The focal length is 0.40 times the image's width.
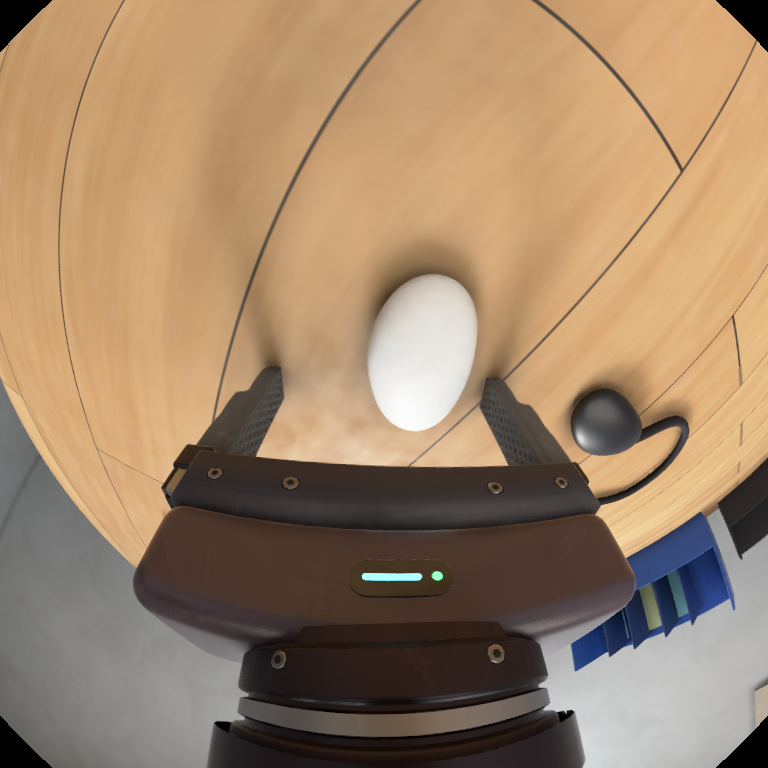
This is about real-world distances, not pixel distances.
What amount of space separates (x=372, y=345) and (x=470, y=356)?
0.043 meters

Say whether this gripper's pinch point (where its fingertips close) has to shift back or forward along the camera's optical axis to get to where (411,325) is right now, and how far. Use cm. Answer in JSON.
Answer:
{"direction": "back", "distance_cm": 4.5}

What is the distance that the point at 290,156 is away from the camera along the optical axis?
90 millimetres

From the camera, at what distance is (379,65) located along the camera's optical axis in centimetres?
6.7

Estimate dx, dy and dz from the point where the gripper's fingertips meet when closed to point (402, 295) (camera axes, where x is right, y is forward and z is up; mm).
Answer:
(7, -46, 37)

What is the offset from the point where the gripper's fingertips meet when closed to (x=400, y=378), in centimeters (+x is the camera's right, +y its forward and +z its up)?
(0.7, -3.3, 0.4)

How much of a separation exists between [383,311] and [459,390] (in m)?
0.052

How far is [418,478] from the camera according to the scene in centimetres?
7.3

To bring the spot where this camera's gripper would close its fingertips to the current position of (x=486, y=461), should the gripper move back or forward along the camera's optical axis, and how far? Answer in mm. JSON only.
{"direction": "forward", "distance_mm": 52}

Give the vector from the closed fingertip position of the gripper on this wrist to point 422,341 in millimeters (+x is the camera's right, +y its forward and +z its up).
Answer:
(15, -43, 19)

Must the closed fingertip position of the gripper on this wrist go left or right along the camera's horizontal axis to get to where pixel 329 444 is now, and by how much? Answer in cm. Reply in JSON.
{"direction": "left", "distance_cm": 3.7}

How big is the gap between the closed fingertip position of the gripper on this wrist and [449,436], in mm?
62

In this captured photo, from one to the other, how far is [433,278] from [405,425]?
0.075 metres

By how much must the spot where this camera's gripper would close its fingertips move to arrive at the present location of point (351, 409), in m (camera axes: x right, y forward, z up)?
(-0.019, 0.014, -0.013)

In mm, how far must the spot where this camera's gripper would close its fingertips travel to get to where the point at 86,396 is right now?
257

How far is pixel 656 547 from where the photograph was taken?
1.858ft

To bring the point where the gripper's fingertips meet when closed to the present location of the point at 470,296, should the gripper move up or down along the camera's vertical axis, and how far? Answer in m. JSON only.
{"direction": "up", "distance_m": 0.042}

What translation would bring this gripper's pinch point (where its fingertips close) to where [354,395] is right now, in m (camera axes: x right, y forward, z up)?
(-0.017, 0.007, -0.004)

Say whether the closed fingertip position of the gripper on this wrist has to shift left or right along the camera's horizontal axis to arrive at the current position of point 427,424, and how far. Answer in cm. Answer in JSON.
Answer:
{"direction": "right", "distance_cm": 2.2}

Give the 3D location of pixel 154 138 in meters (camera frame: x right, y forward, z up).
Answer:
(-0.099, 0.074, 0.106)
